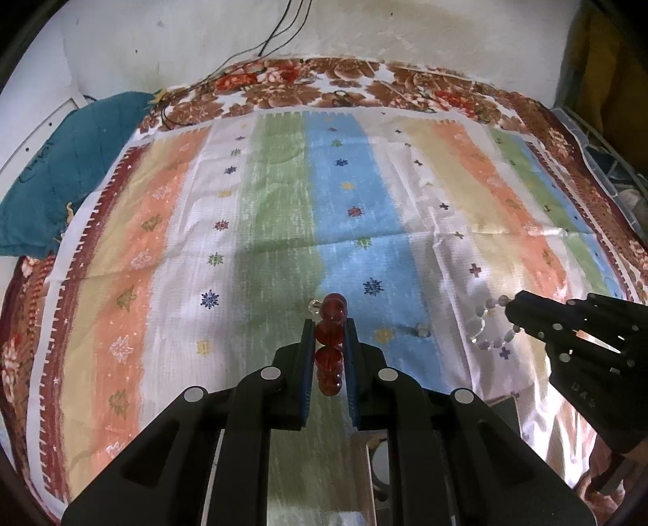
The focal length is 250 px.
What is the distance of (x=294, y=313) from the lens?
10.23 inches

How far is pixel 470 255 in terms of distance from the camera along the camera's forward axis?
0.298 metres

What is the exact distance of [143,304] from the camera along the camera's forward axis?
0.246m

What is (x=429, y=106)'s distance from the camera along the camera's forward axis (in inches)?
22.06

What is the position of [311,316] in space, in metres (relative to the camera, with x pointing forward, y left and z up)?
(0.260, 0.018, -0.052)

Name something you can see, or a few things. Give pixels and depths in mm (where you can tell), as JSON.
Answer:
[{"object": "red bead bracelet", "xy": [331, 332]}, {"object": "striped cloth", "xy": [283, 194], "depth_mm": 351}, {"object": "floral bedsheet", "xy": [364, 87], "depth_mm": 572}]

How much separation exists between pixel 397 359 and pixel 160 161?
56.6 cm

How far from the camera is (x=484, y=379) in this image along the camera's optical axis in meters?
0.216

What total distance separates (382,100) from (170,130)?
1.883ft

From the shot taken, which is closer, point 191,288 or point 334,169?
point 191,288

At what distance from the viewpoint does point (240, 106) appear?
20.49 inches

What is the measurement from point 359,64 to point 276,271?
73.3cm

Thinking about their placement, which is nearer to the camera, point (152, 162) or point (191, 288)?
point (191, 288)

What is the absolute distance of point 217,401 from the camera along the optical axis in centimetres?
6.5

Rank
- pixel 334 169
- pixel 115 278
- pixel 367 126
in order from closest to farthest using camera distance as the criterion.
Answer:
pixel 115 278, pixel 334 169, pixel 367 126

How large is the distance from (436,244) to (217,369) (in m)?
0.299

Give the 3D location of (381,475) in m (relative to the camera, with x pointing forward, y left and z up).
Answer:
(0.167, -0.049, -0.193)

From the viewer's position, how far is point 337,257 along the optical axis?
0.297m
